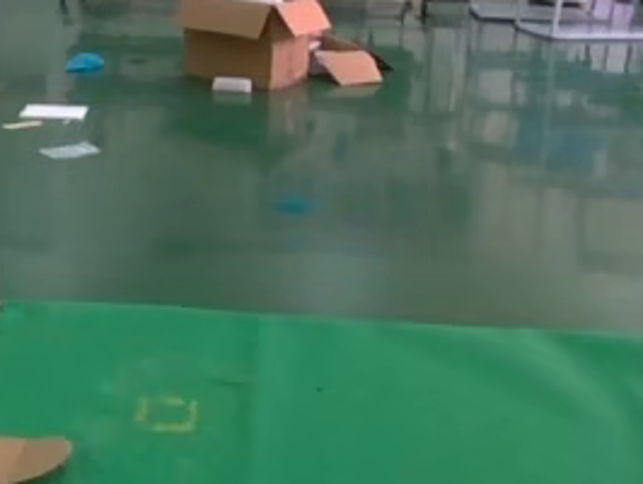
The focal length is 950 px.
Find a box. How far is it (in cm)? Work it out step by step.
Pixel: (235, 39)
Opposite edges: (185, 38), (311, 45)
Size in pixels = sqrt((311 - 185)**2 + (45 - 38)**2) = 126 px
True size ~ 58.3 cm
Distance from the camera = focal length * true size / size in pixels = 950 * 58.3 / 126 = 439.6 cm
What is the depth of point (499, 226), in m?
3.291
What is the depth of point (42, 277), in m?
2.674
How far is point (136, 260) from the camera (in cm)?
282.4
